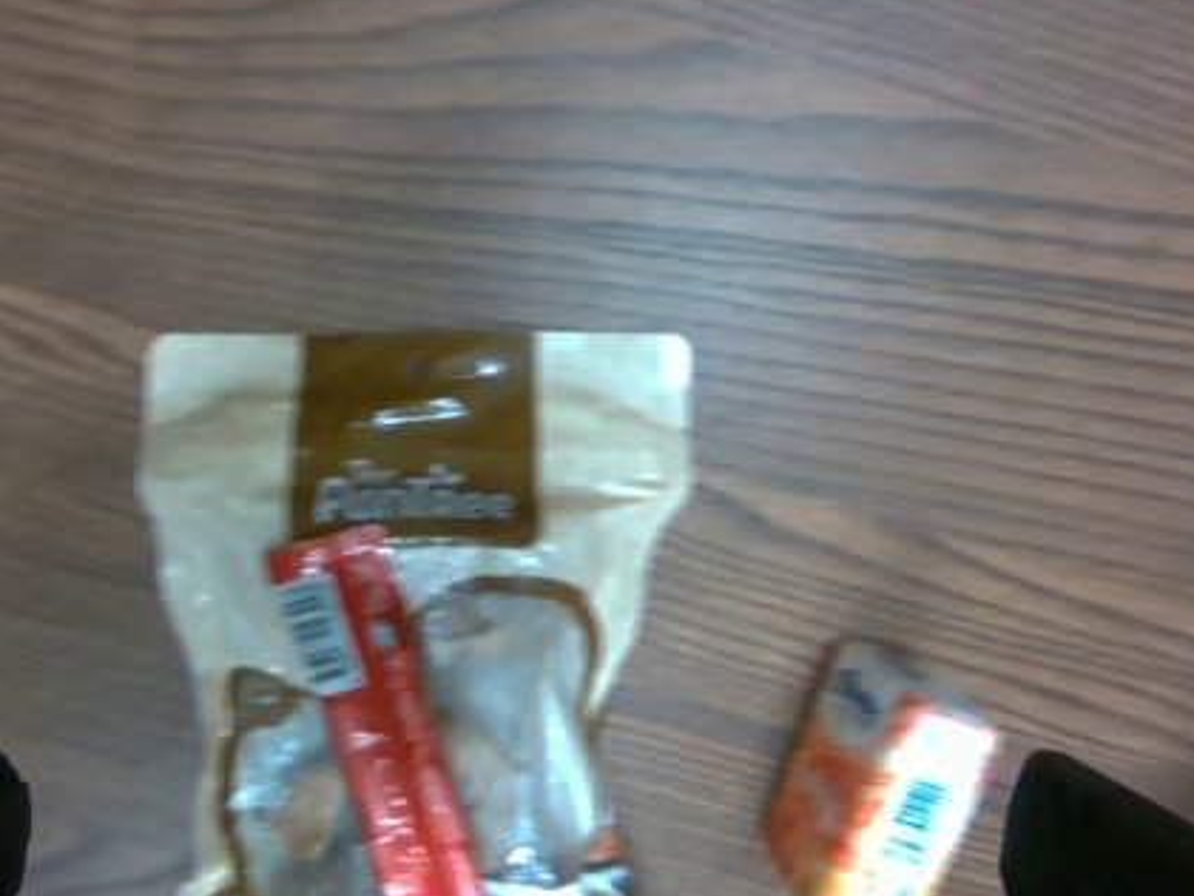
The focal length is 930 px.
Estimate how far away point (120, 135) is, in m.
0.26
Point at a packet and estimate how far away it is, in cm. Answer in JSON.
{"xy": [885, 777], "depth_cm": 24.4}
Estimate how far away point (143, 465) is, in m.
0.26
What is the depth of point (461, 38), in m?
0.26
